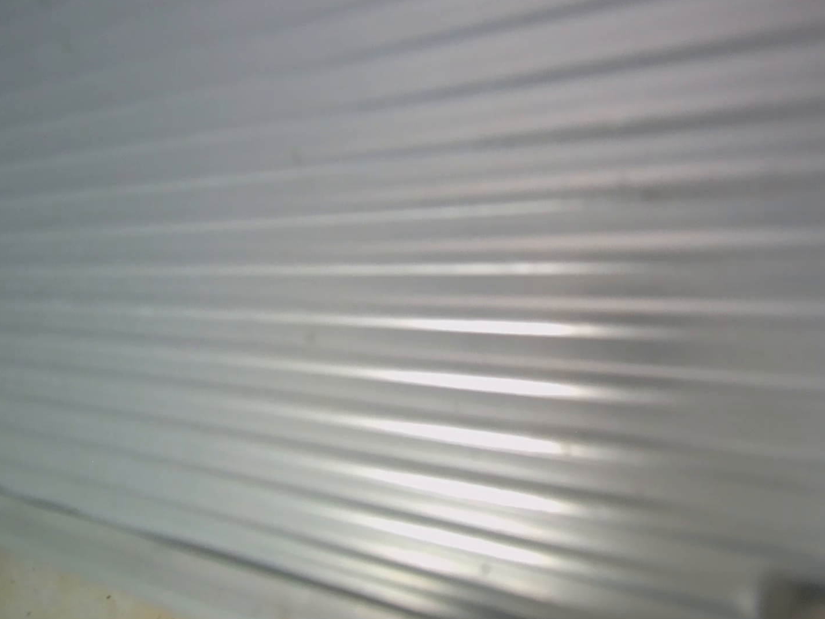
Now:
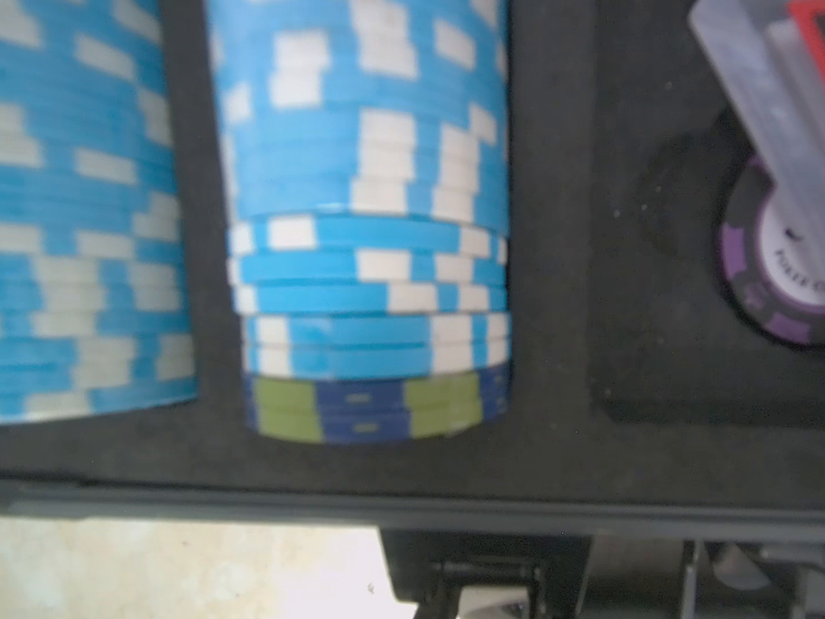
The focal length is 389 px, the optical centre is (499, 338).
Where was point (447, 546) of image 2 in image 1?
out of view
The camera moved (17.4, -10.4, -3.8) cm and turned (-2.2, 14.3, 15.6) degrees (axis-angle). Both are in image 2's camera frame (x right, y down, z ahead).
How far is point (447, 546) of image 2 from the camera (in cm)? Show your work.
Same point in image 1: out of view, so can't triangulate
Depth: about 7.0 cm
